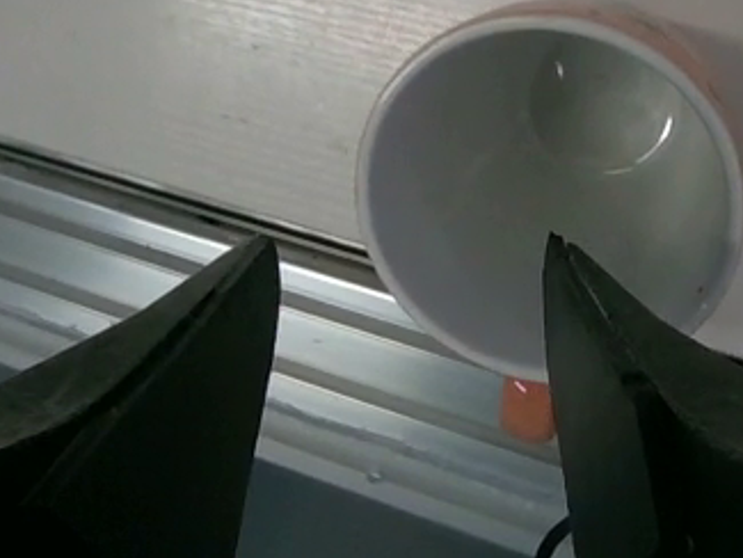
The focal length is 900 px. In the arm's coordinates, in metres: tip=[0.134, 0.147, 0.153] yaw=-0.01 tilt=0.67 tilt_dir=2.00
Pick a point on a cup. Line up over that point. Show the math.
Cup: at (549, 115)
Going straight down, the gripper lands at: (572, 90)
Gap right in the picture ≈ -0.007 m
Gap up in the picture ≈ -0.008 m
Picture right, in the arm's axes = (cos(yaw), sin(yaw)) = (cos(-0.01), sin(-0.01)) = (1.000, -0.010)
Picture up, in the arm's axes = (-sin(yaw), cos(yaw)) = (0.010, 1.000)
Move = gap right × picture right + gap up × picture up = -0.007 × (1.000, -0.010) + (-0.008) × (0.010, 1.000) = (-0.007, -0.008) m
Target = tip + move = (0.134, 0.147) + (-0.007, -0.008) = (0.127, 0.139) m
Distance to move = √((-0.007)² + (-0.008)²) = 0.011 m
Lined up to begin with (within 0.02 m)? 0.011 < 0.02, so yes
